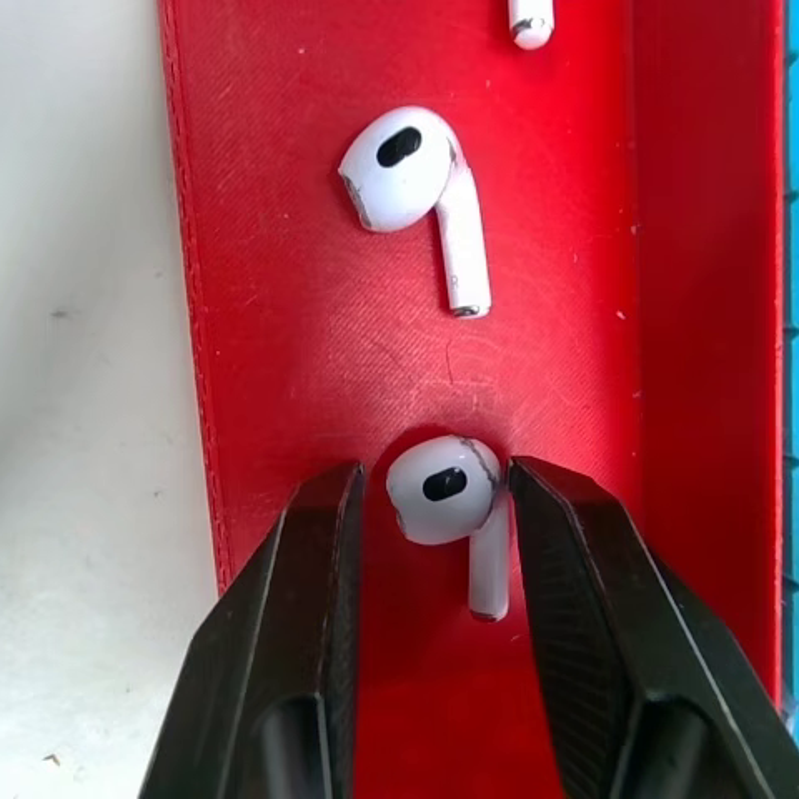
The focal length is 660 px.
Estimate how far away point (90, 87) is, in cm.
9.8
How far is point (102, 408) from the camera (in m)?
0.105
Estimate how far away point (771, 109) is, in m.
0.083
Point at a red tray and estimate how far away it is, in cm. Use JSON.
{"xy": [623, 145], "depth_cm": 11.1}
